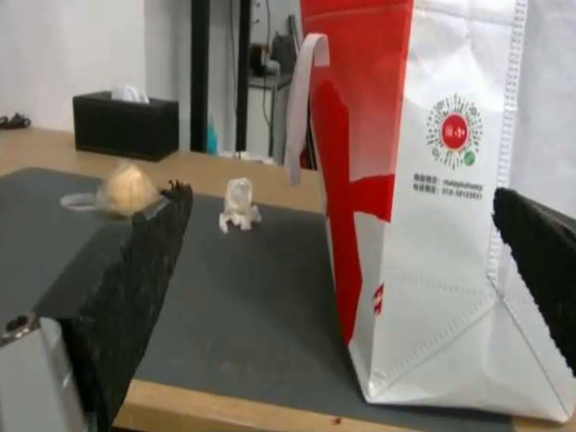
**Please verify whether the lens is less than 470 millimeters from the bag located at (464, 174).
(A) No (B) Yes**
(B) Yes

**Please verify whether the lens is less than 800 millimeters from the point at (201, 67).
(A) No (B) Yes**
(A) No

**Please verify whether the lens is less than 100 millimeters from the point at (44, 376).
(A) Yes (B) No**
(A) Yes

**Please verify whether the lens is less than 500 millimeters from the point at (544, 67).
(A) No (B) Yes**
(B) Yes

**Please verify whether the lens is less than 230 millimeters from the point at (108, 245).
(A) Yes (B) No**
(A) Yes

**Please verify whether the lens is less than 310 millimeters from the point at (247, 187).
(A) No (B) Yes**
(A) No

